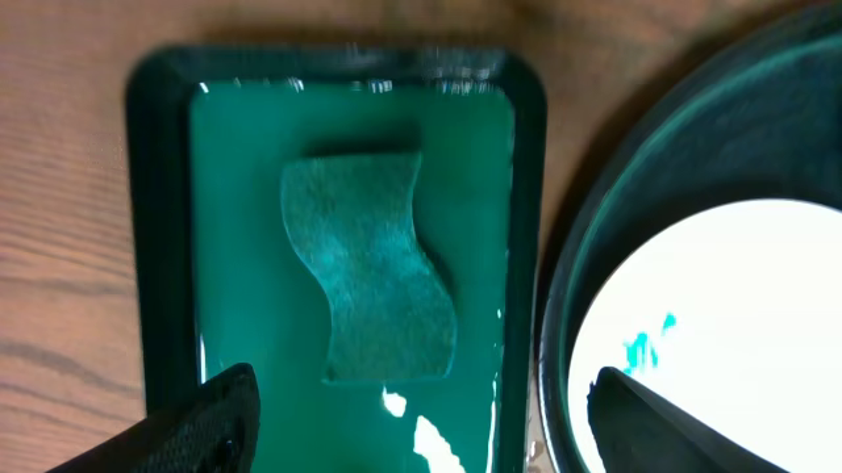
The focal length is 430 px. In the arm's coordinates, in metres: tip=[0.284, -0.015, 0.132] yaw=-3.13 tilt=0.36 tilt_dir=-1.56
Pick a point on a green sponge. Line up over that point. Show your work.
Green sponge: pixel (371, 268)
Spot straight below the gripper: (422, 280)
Gap right in the picture ≈ -0.025 m
Gap up in the picture ≈ 0.006 m
Picture right, in the arm's axes = (cos(yaw), sin(yaw)) = (cos(-3.13), sin(-3.13)) = (-1.000, -0.012)
Picture up, in the arm's axes = (-sin(yaw), cos(yaw)) = (0.012, -1.000)
Move = gap right × picture right + gap up × picture up = -0.025 × (-1.000, -0.012) + 0.006 × (0.012, -1.000) = (0.025, -0.006) m
New position = tip + move = (0.284, -0.015) + (0.025, -0.006) = (0.309, -0.021) m
Length of the move = √(0.025² + (-0.006)²) = 0.026 m
Lined up before the move (within 0.02 m)? 0.026 ≥ 0.02, so no
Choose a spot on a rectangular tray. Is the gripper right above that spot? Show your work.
Rectangular tray: pixel (165, 237)
Spot straight below the gripper: (422, 280)
Gap right in the picture ≈ -0.134 m
Gap up in the picture ≈ 0.020 m
Picture right, in the arm's axes = (cos(yaw), sin(yaw)) = (cos(-3.13), sin(-3.13)) = (-1.000, -0.012)
Picture up, in the arm's axes = (-sin(yaw), cos(yaw)) = (0.012, -1.000)
Move = gap right × picture right + gap up × picture up = -0.134 × (-1.000, -0.012) + 0.020 × (0.012, -1.000) = (0.134, -0.018) m
New position = tip + move = (0.284, -0.015) + (0.134, -0.018) = (0.418, -0.033) m
Length of the move = √(0.134² + (-0.018)²) = 0.135 m
Lined up (within 0.02 m)? 0.135 ≥ 0.02, so no
